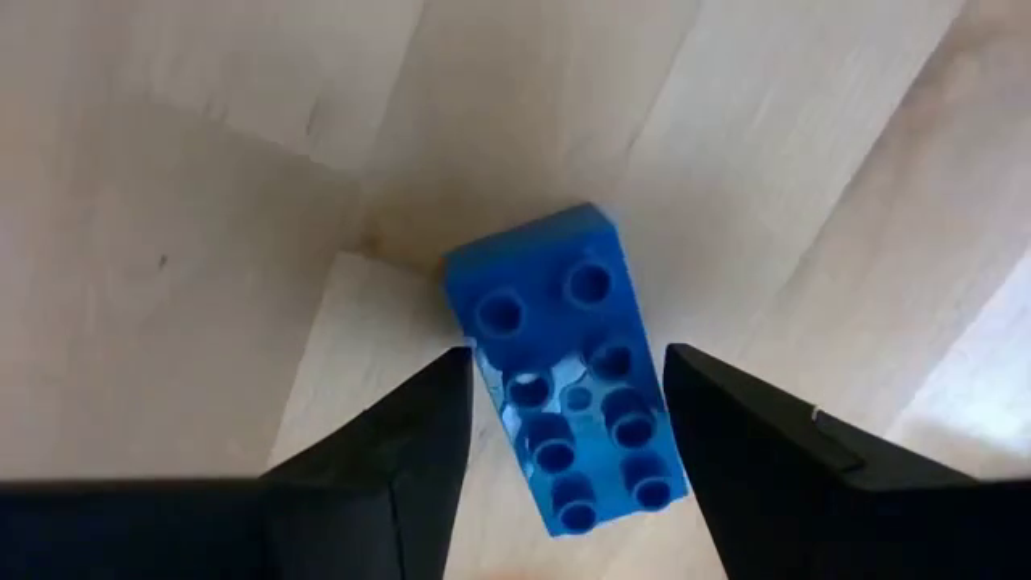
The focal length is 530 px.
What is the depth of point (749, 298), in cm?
11.9
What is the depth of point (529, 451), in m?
0.107
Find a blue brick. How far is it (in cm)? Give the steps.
Location: (567, 387)
Edges: (519, 225), (616, 517)
Apparent size = √((616 - 519)² + (517 - 225)²) = 308 px
Actual size ≈ 6.7 cm
Distance = focal length · actual size / apparent size = 530 · 6.7 / 308 = 11.5 cm
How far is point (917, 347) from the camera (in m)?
0.126
